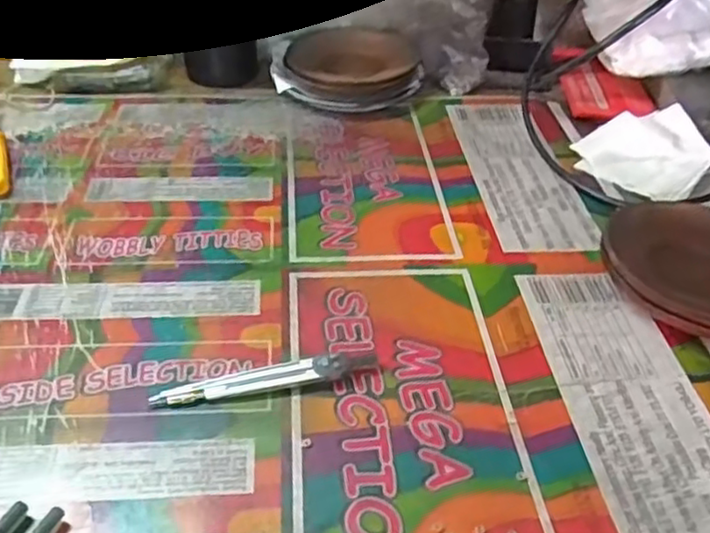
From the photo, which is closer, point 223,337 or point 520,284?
point 223,337

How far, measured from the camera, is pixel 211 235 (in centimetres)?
44.2

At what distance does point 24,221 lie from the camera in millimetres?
445

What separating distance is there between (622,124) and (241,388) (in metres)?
0.380

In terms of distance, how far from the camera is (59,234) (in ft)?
1.428

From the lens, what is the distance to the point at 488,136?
56.2cm

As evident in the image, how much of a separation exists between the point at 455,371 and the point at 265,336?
0.339 feet

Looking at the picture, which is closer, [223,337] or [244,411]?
[244,411]

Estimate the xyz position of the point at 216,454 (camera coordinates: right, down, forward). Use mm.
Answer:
(-63, 85, 314)

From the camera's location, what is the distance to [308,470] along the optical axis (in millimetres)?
309

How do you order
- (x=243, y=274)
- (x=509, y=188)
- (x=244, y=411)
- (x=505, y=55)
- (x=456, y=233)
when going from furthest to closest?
1. (x=505, y=55)
2. (x=509, y=188)
3. (x=456, y=233)
4. (x=243, y=274)
5. (x=244, y=411)

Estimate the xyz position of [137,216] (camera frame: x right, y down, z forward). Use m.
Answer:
(-0.143, -0.033, 0.455)

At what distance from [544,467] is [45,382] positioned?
0.800 feet

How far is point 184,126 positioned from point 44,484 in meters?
0.325

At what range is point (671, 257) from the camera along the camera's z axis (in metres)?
0.418

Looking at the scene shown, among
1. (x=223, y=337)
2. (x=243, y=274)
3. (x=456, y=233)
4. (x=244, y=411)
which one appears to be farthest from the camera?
(x=456, y=233)

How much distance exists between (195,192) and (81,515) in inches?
9.66

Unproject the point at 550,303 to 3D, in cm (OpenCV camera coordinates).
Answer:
(11.5, 2.2, 40.6)

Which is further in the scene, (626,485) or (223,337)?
(223,337)

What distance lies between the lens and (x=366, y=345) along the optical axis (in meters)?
0.373

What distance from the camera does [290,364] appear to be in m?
0.357

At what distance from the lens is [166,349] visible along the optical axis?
0.364m

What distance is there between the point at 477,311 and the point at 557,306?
1.91 inches
